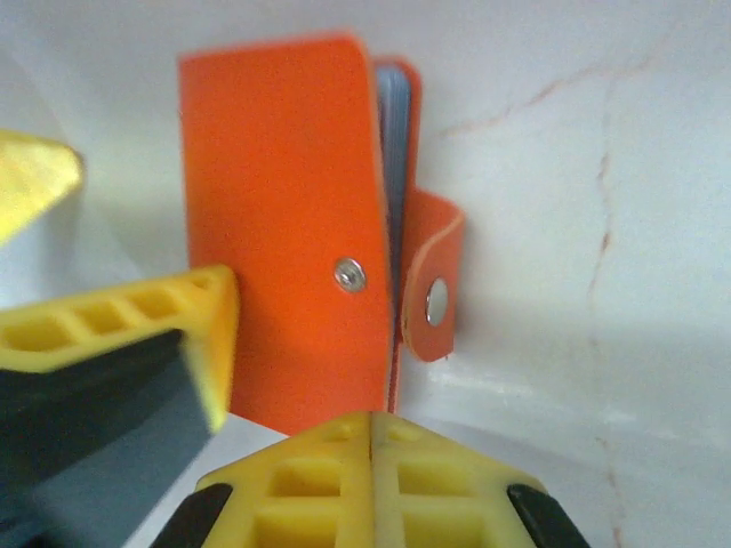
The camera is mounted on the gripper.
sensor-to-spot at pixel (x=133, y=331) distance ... 8.9 centimeters
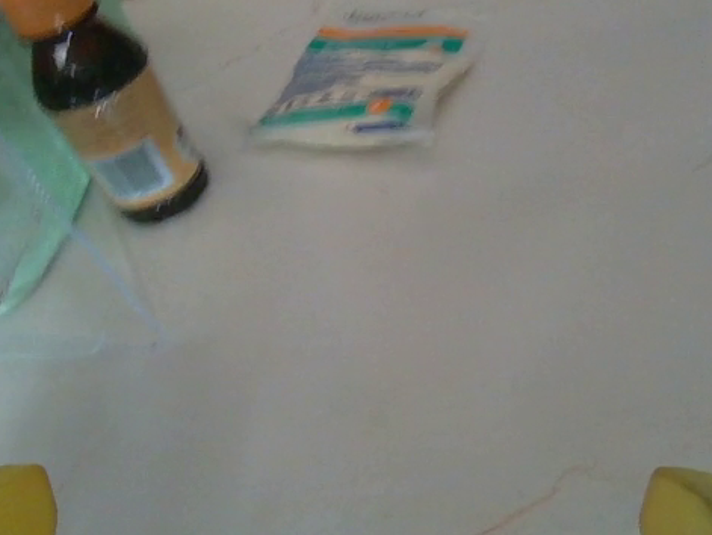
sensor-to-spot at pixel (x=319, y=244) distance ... 22.5 centimeters
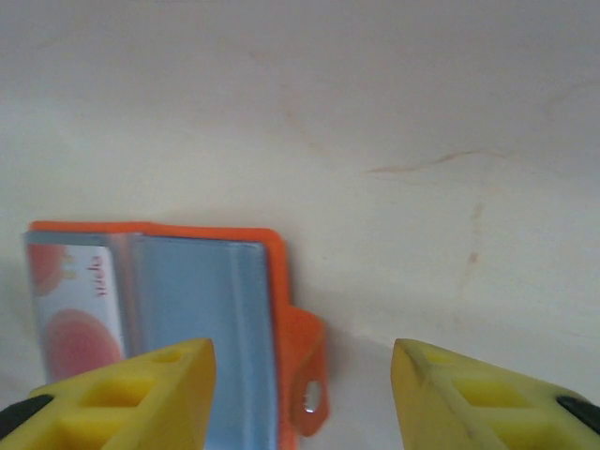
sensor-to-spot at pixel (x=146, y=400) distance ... 6.3 centimeters
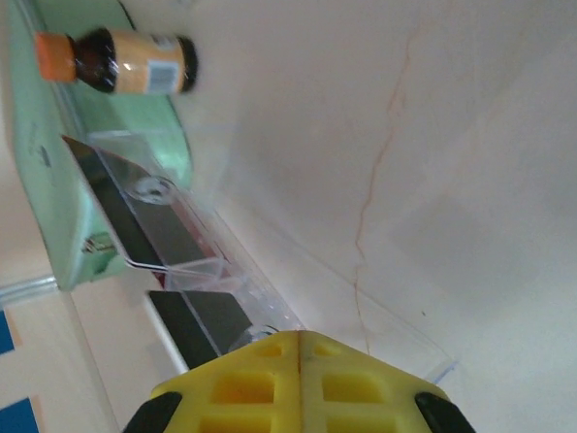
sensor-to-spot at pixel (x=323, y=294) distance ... 23.7 centimeters
